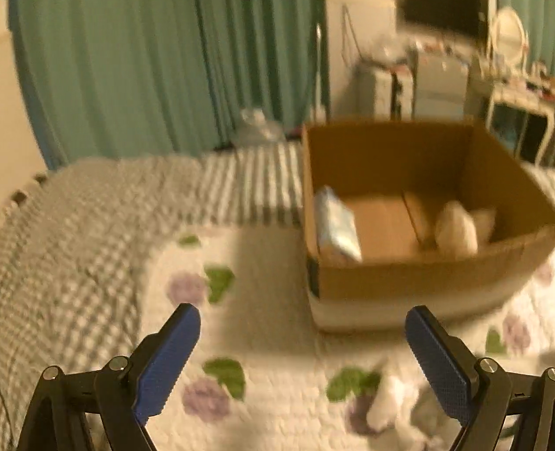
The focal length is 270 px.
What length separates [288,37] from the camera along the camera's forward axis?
1662 mm

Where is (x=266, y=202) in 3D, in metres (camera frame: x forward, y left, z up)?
(0.360, 0.014, 0.030)

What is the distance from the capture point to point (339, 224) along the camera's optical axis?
251 mm

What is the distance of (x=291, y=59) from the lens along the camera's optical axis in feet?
5.836

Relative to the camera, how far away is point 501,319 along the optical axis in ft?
0.621

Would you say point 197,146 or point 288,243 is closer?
point 288,243

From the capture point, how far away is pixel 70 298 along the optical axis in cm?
23.0

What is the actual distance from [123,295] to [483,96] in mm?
2237

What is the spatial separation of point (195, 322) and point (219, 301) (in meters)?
0.150

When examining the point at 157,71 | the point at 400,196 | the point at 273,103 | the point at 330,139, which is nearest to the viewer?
the point at 330,139

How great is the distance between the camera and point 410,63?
132.1 cm

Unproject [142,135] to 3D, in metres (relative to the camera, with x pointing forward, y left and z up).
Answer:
(1.140, 0.652, 0.429)

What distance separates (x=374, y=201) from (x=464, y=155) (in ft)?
0.453

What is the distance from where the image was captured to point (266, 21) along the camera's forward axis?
5.169 feet

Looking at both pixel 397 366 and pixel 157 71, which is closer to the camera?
pixel 397 366

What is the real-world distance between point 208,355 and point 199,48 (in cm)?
202.4

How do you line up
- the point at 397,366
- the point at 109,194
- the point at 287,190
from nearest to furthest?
the point at 397,366 → the point at 287,190 → the point at 109,194

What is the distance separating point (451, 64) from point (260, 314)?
1.865 meters

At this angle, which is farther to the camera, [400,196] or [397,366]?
[400,196]

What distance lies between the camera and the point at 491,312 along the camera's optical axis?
19.8 centimetres

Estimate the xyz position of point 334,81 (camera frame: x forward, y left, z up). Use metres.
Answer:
(1.790, -0.408, 1.079)

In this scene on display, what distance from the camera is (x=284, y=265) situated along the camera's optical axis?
0.902 feet

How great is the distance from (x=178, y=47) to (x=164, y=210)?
59.49 inches
